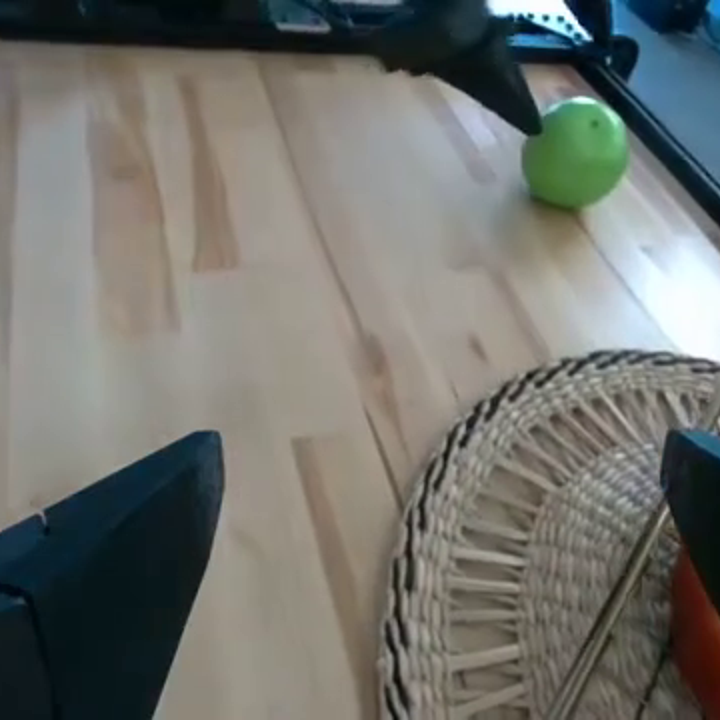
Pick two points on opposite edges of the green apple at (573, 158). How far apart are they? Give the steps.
Actual size ≈ 8.0 cm
Edge pixels: (545, 201), (607, 108)
Size in the image = √((607 − 545)² + (201 − 108)²) = 112 px
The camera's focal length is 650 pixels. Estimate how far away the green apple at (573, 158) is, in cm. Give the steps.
Distance = focal length × actual size ÷ size in the image = 650 × 8.0 ÷ 112 = 46.4 cm
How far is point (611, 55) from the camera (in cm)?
70.8
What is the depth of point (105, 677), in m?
0.071
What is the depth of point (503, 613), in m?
0.290
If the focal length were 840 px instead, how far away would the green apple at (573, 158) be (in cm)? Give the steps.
Distance = focal length × actual size ÷ size in the image = 840 × 8.0 ÷ 112 = 60.0 cm
